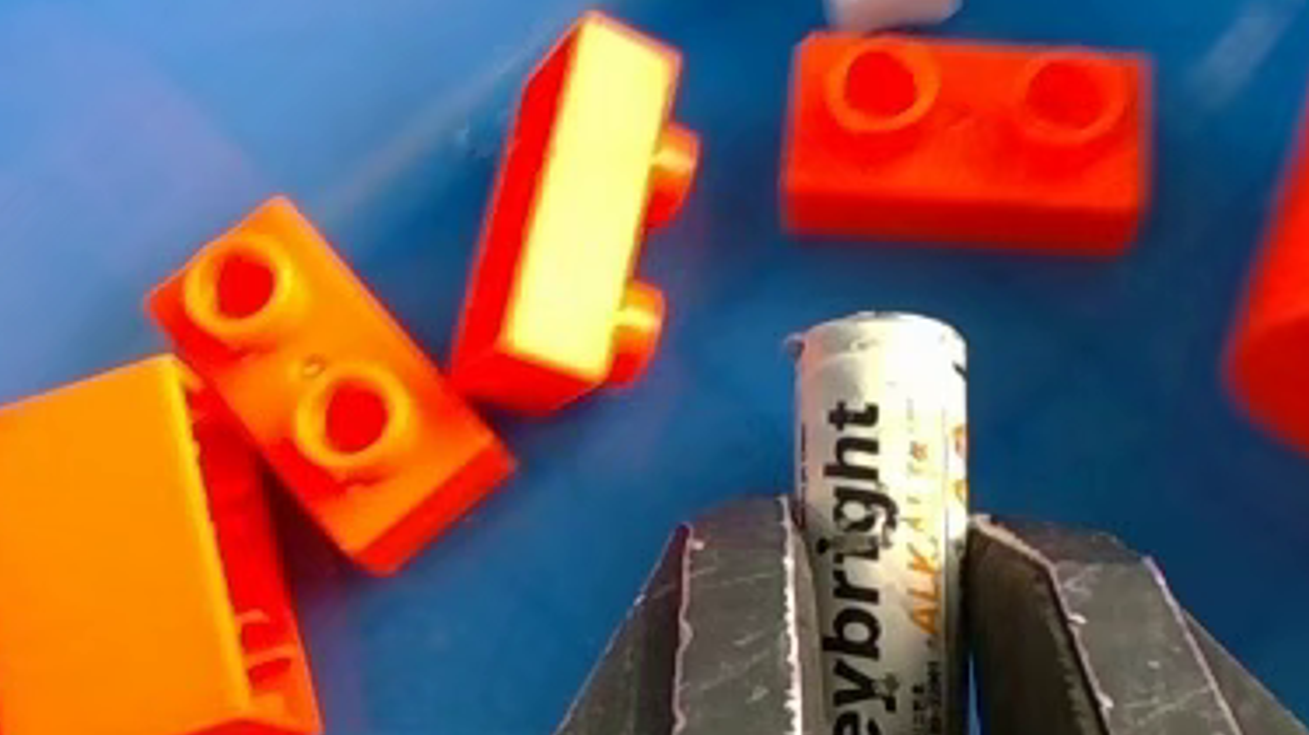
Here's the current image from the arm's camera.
Q: check: width of the orange brick near (348, 407) < 4 cm? Answer yes or no.
A: yes
Q: Give the true size of the orange brick near (348, 407) along its longest axis. (in centimetres) No need to be exact. Just the number.
A: 3
Q: Which one is closer up, the orange brick near (348, 407) or the battery?
A: battery
